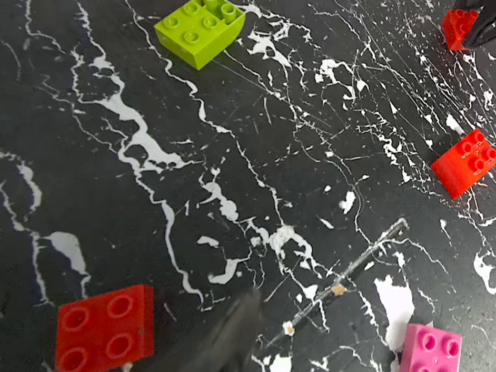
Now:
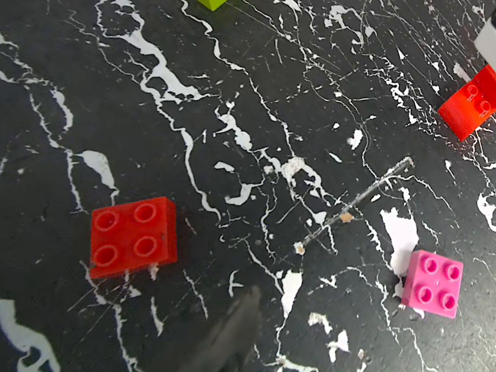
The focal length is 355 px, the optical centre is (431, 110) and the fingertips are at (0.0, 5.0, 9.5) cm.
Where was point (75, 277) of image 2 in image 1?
out of view
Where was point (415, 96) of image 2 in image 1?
[408, 152]
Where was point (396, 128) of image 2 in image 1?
[390, 187]
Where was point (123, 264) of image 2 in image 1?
[93, 368]
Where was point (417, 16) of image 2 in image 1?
[409, 67]
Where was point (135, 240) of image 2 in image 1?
[107, 339]
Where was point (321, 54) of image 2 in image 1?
[312, 111]
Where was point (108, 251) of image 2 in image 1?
[76, 355]
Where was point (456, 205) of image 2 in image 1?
[453, 268]
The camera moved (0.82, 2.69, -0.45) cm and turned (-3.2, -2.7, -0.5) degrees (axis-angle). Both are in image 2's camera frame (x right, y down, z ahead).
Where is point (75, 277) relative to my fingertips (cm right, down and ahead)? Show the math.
Match in image 1: out of view, so can't triangulate
Depth by eye ≈ 18.4 cm
Right of the camera ≈ -18.6 cm
Down from the camera ≈ 8.2 cm
From the fingertips = (right, down, depth) − fingertips = (-18.6, 8.2, 18.4) − (0.0, 5.0, 9.5) = (-18.6, 3.2, 8.9) cm
If I closed now, would that point be between the fingertips? no
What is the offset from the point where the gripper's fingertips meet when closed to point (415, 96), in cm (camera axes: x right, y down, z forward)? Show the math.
Match in image 1: (408, 152)
Lens distortion: small, but non-square pixels can throw off triangulation
Depth by eye ≈ 29.4 cm
Right of the camera = (x − centre x) × depth / focal length = (415 − 431) × 29.4 / 355 = -1.3 cm
Down from the camera = (y − centre y) × depth / focal length = (96 − 110) × 29.4 / 355 = -1.2 cm
From the fingertips = (right, down, depth) − fingertips = (-1.3, -1.2, 29.4) − (0.0, 5.0, 9.5) = (-1.3, -6.2, 19.9) cm
If I closed now, would that point be between the fingertips? no
